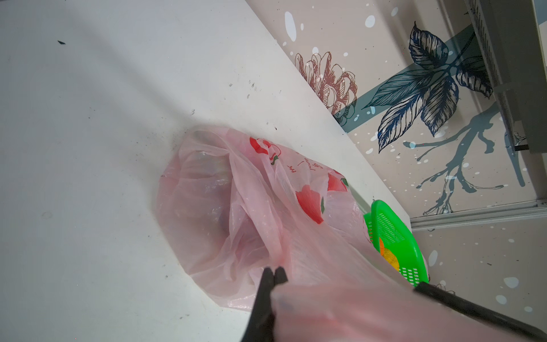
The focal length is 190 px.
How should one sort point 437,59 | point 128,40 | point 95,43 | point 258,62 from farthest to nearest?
point 437,59
point 258,62
point 128,40
point 95,43

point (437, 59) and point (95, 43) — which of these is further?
point (437, 59)

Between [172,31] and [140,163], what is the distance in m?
0.22

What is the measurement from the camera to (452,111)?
1.832 feet

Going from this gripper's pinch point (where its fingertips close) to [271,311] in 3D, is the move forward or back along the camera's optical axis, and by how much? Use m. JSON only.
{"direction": "back", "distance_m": 0.025}

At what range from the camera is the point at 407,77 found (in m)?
0.53

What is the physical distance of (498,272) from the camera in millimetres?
632

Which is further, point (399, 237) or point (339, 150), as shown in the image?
point (339, 150)

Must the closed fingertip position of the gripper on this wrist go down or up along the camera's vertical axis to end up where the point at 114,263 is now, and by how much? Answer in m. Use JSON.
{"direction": "down", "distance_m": 0.036}

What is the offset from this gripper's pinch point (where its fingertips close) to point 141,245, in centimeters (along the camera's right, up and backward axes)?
(-13.8, -2.7, -10.9)

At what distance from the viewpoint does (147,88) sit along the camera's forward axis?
0.848 ft

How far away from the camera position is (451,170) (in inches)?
26.96

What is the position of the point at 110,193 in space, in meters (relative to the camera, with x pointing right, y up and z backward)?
(-0.168, -0.026, -0.199)

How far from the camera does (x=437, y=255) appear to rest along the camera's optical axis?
0.78m

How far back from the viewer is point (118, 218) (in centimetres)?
19.7

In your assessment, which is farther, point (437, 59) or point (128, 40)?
point (437, 59)

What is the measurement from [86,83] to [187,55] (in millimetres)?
152

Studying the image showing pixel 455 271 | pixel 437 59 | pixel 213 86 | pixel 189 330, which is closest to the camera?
pixel 189 330

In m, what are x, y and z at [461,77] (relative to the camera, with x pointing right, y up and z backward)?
(0.492, 0.217, -0.500)

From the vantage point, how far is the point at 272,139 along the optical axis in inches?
15.68

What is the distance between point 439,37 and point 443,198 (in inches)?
23.30

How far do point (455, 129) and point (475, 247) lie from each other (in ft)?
1.46

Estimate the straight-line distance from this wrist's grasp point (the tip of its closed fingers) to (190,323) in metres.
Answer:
0.18

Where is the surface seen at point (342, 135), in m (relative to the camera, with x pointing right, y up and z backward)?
(0.238, 0.101, -0.654)

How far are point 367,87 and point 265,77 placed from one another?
330 millimetres

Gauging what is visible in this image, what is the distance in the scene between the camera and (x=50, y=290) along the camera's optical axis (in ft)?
0.51

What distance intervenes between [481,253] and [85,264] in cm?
107.2
